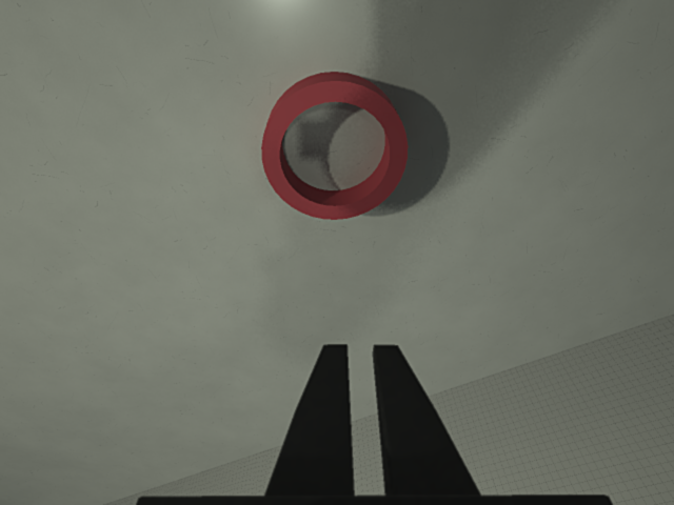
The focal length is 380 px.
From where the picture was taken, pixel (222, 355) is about 42.6 centimeters away.
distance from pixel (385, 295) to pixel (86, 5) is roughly 31.3 centimeters
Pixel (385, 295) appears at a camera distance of 37.8 centimeters.
